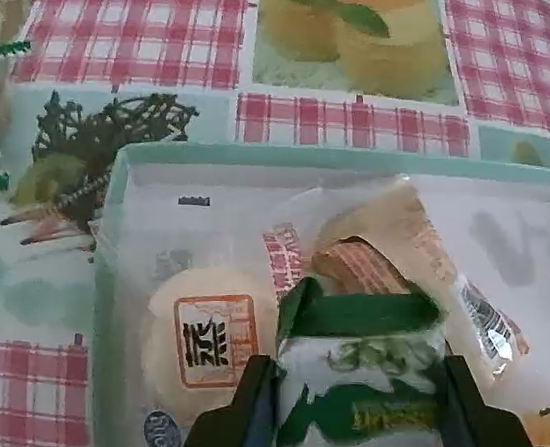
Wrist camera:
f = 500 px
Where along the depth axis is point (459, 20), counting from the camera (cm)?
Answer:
27.5 centimeters.
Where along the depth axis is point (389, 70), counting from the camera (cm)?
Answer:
25.2 centimeters.
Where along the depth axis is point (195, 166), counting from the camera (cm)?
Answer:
18.3 centimeters.
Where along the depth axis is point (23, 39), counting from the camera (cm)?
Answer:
22.9 centimeters.
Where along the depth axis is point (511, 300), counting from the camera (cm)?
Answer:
21.1 centimeters.
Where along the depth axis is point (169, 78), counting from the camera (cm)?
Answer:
23.2 centimeters.
